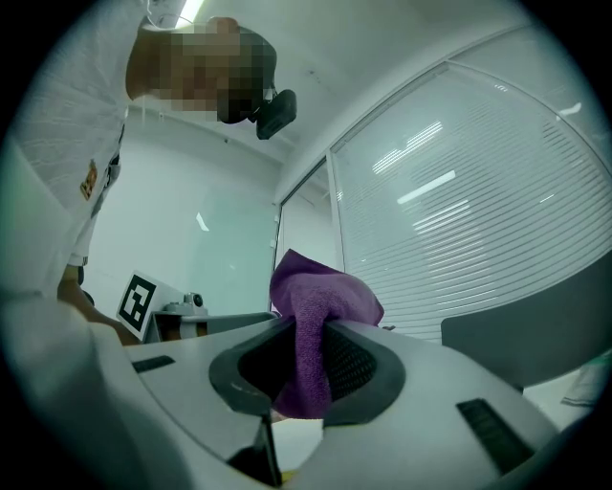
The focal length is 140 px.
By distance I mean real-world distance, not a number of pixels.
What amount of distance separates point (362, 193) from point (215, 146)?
2.410 metres

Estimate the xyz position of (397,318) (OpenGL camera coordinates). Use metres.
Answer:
(0.326, -0.273, -0.445)

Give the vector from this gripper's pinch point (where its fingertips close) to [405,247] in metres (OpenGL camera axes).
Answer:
(0.390, 0.039, -0.396)

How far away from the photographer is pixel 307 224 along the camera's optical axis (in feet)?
8.159

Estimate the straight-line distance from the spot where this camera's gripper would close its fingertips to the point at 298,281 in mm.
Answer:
25

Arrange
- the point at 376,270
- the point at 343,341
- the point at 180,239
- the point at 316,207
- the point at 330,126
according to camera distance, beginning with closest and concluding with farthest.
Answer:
1. the point at 343,341
2. the point at 376,270
3. the point at 180,239
4. the point at 330,126
5. the point at 316,207

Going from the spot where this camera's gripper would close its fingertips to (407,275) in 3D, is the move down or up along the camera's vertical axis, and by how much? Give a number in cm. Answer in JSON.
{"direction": "down", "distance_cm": 6.3}

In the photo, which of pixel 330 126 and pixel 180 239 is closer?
pixel 180 239

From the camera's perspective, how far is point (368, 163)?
0.787 m

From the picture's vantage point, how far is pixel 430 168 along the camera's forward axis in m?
0.469

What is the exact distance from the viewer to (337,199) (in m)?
0.915

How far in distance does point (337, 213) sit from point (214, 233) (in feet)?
4.026

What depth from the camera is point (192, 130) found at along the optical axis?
1.647 meters

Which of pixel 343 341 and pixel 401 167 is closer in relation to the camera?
pixel 343 341

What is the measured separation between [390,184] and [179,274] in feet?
5.615

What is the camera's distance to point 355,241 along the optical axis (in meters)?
0.717

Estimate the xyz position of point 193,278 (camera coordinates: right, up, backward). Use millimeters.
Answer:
(-1036, -311, -1088)

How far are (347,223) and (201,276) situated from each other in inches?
51.76

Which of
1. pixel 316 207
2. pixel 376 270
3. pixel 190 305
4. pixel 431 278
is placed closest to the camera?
pixel 190 305

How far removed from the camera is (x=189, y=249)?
1.153m

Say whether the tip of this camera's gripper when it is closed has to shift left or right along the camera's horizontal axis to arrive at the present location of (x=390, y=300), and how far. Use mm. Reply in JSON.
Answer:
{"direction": "right", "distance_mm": 323}

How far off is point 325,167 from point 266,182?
111.0 centimetres

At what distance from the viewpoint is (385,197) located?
635 millimetres

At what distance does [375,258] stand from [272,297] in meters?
0.571

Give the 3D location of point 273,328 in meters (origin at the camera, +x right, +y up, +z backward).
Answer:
(-0.021, -0.052, -0.080)

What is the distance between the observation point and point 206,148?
1.697 m

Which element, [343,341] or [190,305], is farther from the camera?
[190,305]
